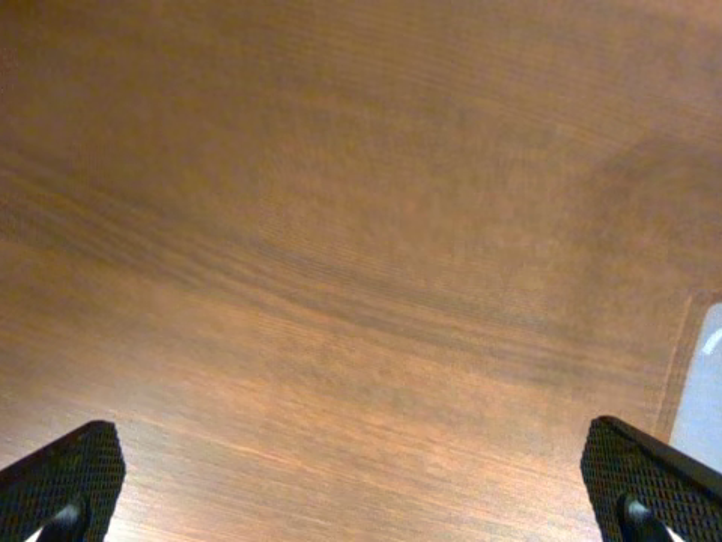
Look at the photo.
Looking through the camera, the surface at (119, 116) is about 13.8in away.
Looking through the camera, the surface at (617, 139) is about 13.5in away.
Looking through the camera, the surface at (194, 306) is about 13.6in away.
Looking through the camera, the surface at (707, 238) is about 13.4in away.
